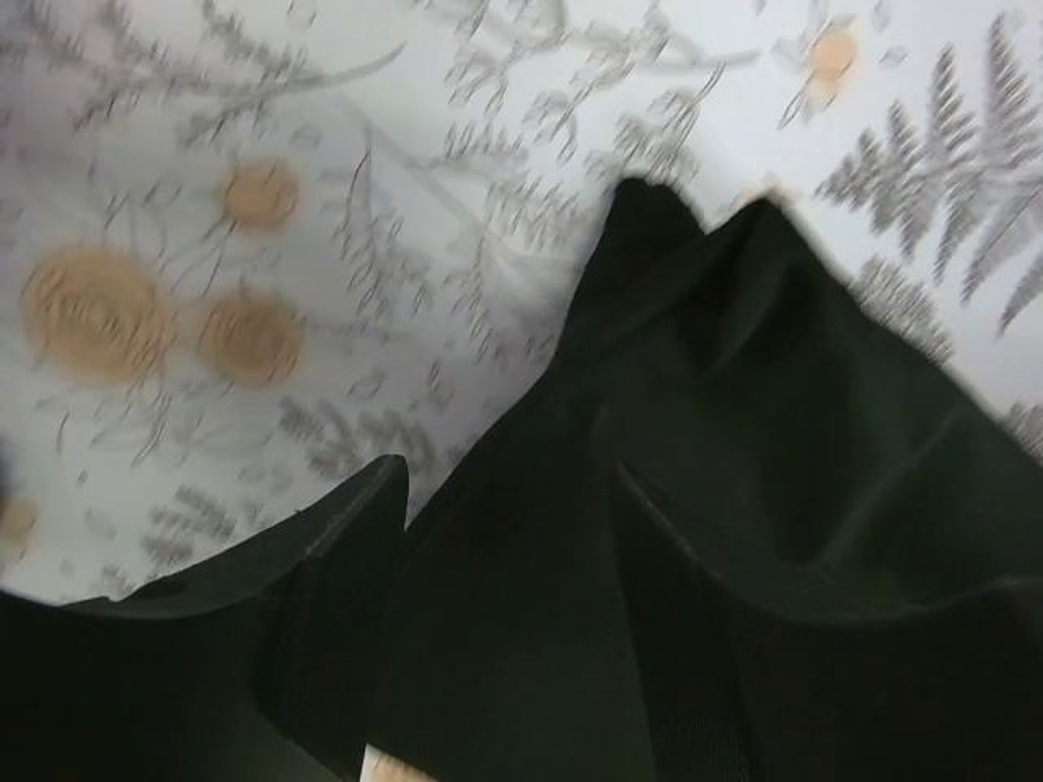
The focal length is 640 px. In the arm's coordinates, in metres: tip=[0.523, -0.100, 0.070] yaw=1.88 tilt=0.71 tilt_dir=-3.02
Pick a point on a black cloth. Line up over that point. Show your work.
Black cloth: at (740, 549)
Spot straight below the gripper: (480, 430)
Gap right in the picture ≈ 0.025 m
Gap up in the picture ≈ 0.007 m (measured in the arm's xy plane; from this camera angle, the point appears below the landing spot)
Picture right, in the arm's axes = (cos(yaw), sin(yaw)) = (cos(1.88), sin(1.88)) = (-0.304, 0.953)
Picture up, in the arm's axes = (-sin(yaw), cos(yaw)) = (-0.953, -0.304)
Move = gap right × picture right + gap up × picture up = 0.025 × (-0.304, 0.953) + 0.007 × (-0.953, -0.304) = (-0.014, 0.022) m
New position = tip + move = (0.523, -0.100) + (-0.014, 0.022) = (0.509, -0.078) m
Distance to move = √((-0.014)² + 0.022²) = 0.026 m
Lined up before moving (within 0.02 m)? 0.026 ≥ 0.02, so no
